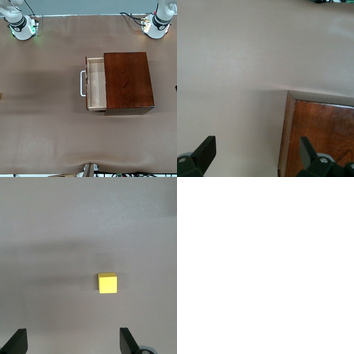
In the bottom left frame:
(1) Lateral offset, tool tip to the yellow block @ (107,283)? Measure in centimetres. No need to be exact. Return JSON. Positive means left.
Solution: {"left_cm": -8}
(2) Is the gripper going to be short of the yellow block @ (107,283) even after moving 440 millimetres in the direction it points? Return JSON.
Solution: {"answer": false}
